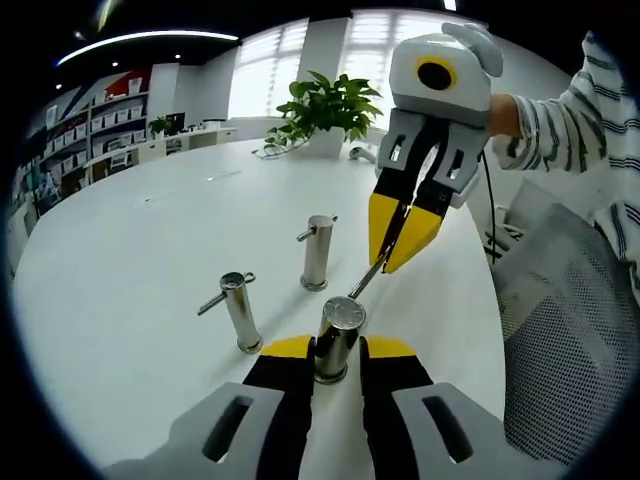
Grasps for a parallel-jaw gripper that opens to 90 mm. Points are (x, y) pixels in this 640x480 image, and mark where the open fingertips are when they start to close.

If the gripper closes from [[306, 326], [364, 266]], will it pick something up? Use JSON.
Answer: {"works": false, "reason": "misses"}

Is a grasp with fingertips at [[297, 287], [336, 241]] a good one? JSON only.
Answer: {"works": true}

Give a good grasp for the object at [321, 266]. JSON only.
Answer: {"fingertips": [[286, 255], [342, 256]]}

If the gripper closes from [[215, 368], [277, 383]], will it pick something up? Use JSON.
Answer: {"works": false, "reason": "misses"}

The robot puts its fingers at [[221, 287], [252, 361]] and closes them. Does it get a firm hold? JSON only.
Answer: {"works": true}

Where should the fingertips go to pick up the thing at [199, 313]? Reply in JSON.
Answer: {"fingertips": [[202, 300], [281, 344]]}

